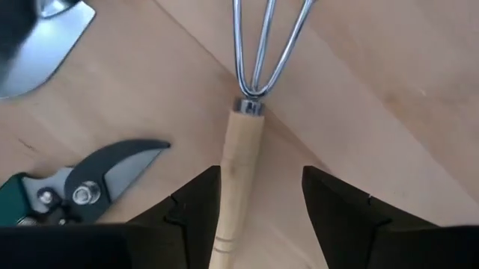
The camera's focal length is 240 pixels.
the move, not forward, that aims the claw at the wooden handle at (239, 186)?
left 11 mm, down 8 mm
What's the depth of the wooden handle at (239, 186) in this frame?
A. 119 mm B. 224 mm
A
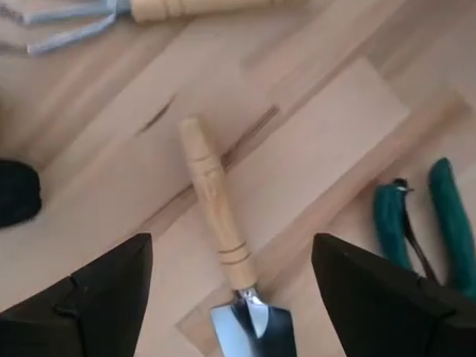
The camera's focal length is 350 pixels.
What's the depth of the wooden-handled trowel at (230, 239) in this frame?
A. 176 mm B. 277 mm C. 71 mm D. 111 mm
A
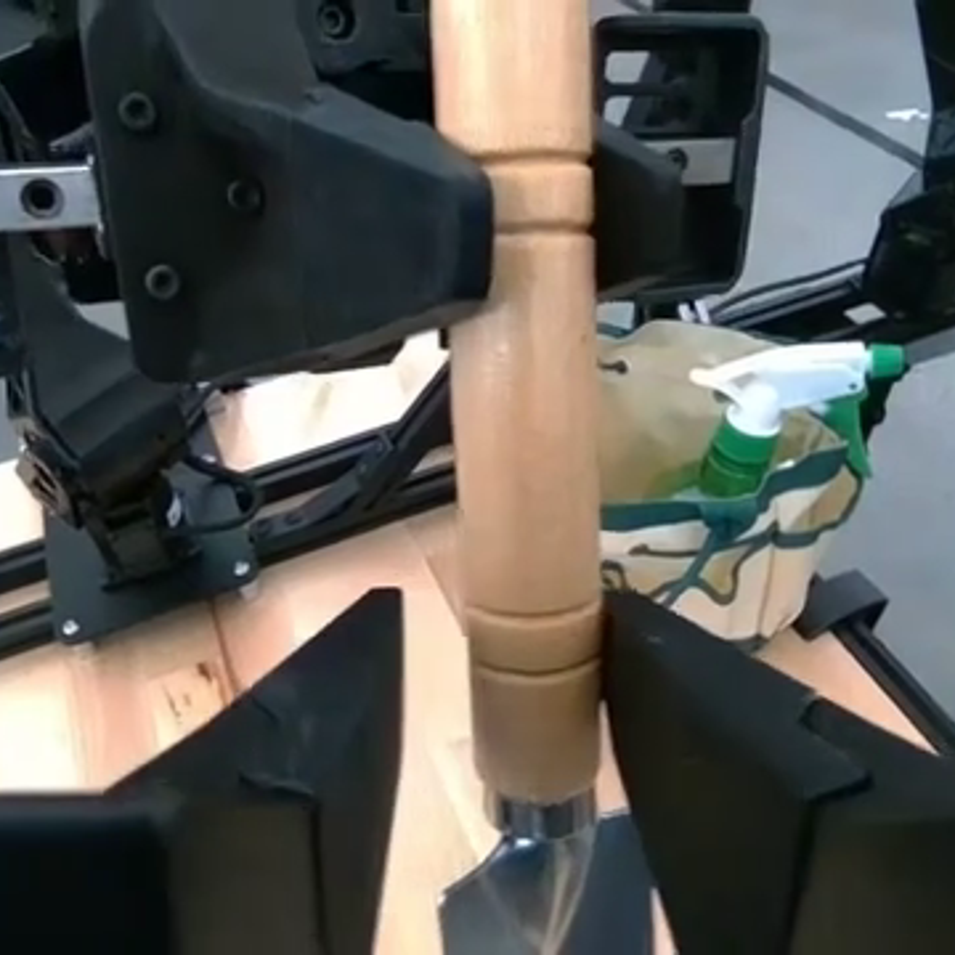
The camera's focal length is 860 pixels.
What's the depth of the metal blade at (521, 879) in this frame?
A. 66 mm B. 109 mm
B
